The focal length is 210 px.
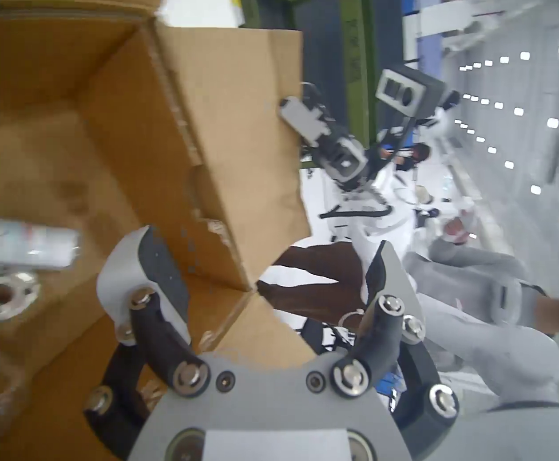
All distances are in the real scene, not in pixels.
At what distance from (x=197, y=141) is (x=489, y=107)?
6317mm

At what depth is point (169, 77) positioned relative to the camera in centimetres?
13.8

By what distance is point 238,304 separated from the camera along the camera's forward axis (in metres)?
0.214

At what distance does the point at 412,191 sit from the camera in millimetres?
346

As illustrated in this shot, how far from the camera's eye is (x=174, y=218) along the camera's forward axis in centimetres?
22.3

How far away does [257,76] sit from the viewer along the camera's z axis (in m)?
0.184

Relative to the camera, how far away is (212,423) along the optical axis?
4.9 cm

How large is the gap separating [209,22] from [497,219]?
5.182 metres

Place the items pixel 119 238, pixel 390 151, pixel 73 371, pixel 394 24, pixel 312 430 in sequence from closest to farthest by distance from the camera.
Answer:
pixel 312 430 → pixel 73 371 → pixel 119 238 → pixel 390 151 → pixel 394 24

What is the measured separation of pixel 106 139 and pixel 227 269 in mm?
184

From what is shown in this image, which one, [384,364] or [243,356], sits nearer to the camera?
[384,364]

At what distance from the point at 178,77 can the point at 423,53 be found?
5.218m

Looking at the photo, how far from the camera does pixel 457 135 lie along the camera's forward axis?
4.702 m

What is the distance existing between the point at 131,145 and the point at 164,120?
2.50 inches

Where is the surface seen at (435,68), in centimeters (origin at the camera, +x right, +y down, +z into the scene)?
(278.8, -288.9, 361.2)

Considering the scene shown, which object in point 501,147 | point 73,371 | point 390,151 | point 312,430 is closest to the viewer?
point 312,430

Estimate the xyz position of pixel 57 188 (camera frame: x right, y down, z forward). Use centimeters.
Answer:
(-22.4, -4.3, 19.5)

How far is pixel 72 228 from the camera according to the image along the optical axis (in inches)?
8.19

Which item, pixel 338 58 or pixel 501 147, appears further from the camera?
pixel 501 147

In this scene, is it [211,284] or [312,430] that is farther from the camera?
[211,284]

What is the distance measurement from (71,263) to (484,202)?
17.996 ft

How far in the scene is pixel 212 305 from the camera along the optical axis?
21.8 cm

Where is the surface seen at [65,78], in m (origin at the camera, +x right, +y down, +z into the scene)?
(-0.171, -0.121, 0.148)
